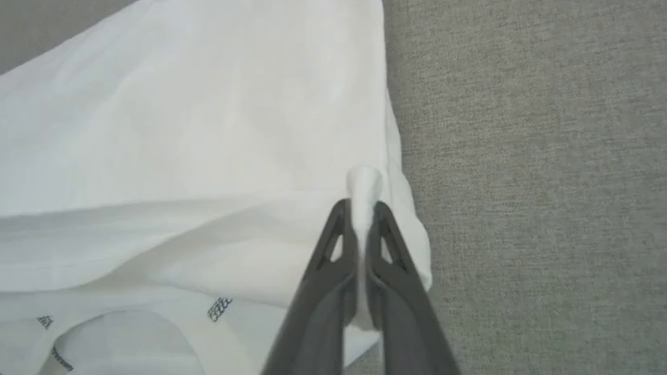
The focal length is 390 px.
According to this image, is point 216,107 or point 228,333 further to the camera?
point 216,107

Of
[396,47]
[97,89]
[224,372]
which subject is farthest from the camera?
[97,89]

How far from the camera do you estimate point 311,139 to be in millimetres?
159

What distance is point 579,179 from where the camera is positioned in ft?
0.46

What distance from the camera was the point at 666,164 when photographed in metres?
0.13

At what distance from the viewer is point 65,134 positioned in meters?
0.23

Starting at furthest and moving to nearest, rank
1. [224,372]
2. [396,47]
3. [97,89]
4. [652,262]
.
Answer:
[97,89], [396,47], [224,372], [652,262]

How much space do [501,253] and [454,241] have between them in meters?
0.02

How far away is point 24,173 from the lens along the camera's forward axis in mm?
231

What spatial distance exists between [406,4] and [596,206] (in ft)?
0.41

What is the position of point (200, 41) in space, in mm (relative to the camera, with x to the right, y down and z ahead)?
(-70, -77, 205)

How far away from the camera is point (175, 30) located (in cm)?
21.4

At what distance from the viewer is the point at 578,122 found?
5.66 inches

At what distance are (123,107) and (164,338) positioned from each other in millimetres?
123

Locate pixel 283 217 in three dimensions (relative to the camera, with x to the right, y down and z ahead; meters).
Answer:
(-0.019, 0.012, 0.152)

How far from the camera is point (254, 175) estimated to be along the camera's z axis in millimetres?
167

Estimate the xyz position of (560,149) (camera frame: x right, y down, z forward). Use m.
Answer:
(0.086, -0.014, 0.144)

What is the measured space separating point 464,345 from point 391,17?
150mm

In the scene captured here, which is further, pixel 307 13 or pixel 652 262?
pixel 307 13

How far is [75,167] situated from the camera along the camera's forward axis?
0.21 metres

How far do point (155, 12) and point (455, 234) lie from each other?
0.670 feet

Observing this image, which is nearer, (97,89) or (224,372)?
(224,372)

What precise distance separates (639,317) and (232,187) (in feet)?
0.51
